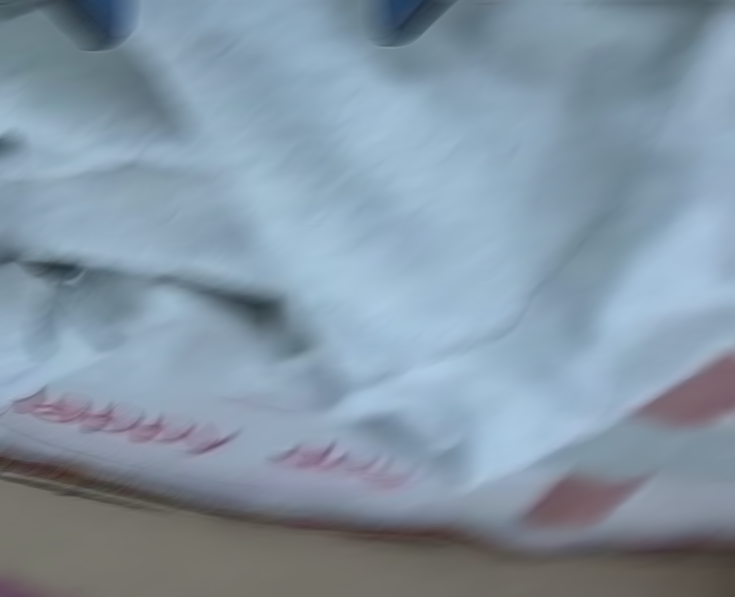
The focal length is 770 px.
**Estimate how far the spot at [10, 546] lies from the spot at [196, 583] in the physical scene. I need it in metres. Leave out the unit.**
0.119

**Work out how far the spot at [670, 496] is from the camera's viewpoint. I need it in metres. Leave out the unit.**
0.502

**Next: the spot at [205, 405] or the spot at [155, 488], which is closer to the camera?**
spot at [205, 405]

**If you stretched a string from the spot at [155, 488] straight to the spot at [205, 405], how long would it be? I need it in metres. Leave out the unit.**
0.111

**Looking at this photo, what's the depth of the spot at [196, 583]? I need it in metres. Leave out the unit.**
0.464

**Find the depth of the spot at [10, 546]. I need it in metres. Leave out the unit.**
0.434

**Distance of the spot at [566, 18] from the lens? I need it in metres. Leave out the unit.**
0.197

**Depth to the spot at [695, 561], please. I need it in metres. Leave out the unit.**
0.591

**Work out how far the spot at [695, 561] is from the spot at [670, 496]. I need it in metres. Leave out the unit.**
0.141

